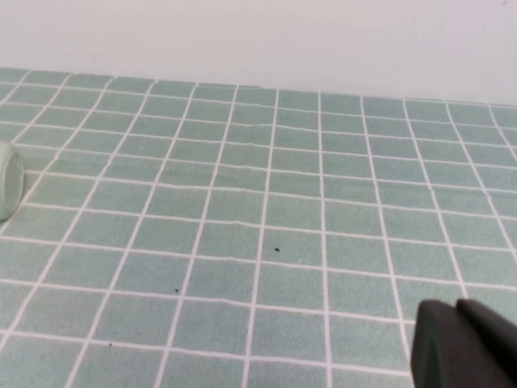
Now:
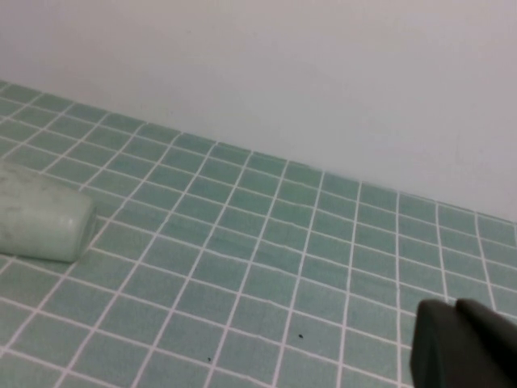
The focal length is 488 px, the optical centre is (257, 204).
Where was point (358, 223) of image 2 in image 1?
[323, 132]
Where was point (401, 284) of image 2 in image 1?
[378, 181]
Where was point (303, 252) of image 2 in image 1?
[267, 169]
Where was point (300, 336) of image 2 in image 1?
[277, 250]
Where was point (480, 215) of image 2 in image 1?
[450, 102]
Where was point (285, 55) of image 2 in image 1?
out of view
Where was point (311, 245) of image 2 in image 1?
[275, 160]
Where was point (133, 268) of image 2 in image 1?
[77, 216]
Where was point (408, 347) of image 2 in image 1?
[396, 240]
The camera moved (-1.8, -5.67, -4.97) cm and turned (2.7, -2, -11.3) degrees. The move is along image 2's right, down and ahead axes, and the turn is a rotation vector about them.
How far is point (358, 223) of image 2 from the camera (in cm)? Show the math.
Same point in image 1: (323, 132)
Lens distortion: small
Without the rotation = (323, 132) rotated by (-2.7, 2, 11.3) degrees = (351, 171)
Shift in y = 171 − 223 = -52 px
Pixels from centre = 171 − 204 = -33 px
Depth = (focal length × move down − pixels from centre × move ahead) ÷ shift = (488 × (-5.67) − (-33) × (-4.97)) ÷ (-52) = (-2766.96 − 164.01) ÷ (-52) = -2930.97 ÷ (-52) = 56.4 cm
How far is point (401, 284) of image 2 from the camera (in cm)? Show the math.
Same point in image 1: (378, 181)
Lens distortion: small
Without the rotation = (378, 181) rotated by (-2.7, 2, 11.3) degrees = (396, 230)
Shift in y = 230 − 284 = -54 px
Pixels from centre = 230 − 204 = 26 px
Depth = (focal length × move down − pixels from centre × move ahead) ÷ shift = (488 × (-5.67) − 26 × (-4.97)) ÷ (-54) = (-2766.96 − (-129.22)) ÷ (-54) = -2637.74 ÷ (-54) = 48.8 cm
